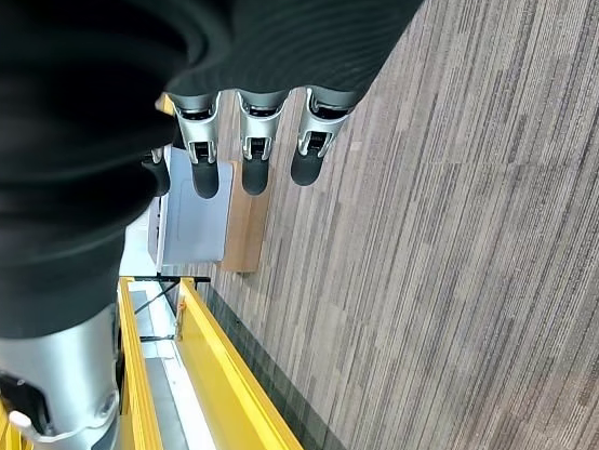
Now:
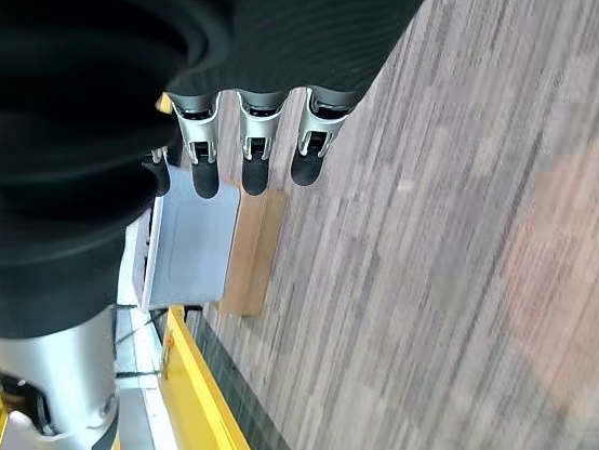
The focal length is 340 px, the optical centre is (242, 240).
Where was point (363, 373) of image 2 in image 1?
[332, 297]
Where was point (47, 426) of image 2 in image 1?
on the gripper
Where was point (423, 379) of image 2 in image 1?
[369, 289]
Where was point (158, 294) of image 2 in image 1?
[169, 254]
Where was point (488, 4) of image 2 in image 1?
out of view
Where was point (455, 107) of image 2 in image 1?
[385, 81]
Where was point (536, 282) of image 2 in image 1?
[433, 200]
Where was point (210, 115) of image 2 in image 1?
on the gripper
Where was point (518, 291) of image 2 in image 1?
[423, 209]
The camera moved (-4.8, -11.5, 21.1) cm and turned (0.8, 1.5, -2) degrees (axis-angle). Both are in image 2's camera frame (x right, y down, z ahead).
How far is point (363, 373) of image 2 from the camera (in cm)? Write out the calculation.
In image 1: (332, 297)
Lens distortion: small
Corrected for the turn = (332, 297) rotated by (-0.8, -1.5, 2) degrees = (321, 304)
Shift in y = 304 - 373 = -69 px
Pixels from centre = 304 - 240 = 64 px
Depth = (focal length * move down - pixels from centre * move ahead) / shift = (340 * (-11.5) - 64 * 21.1) / (-69) = (-3910 - 1350.4) / (-69) = -5260.4 / (-69) = 76.2 cm
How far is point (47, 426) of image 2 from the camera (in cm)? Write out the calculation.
In image 1: it moves with the camera, so can't triangulate
Depth by eye: about 7.7 cm
